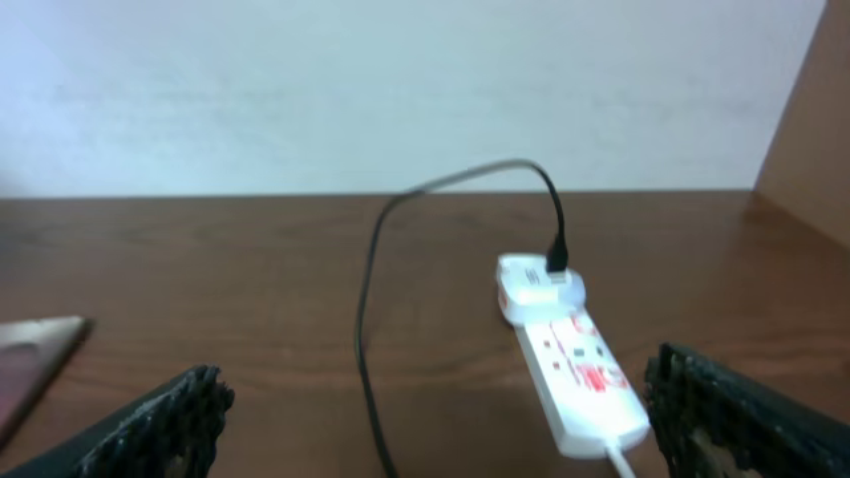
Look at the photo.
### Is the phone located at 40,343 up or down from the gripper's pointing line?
down

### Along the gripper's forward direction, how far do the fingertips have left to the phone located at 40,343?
21.4 cm

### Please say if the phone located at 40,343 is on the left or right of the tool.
left

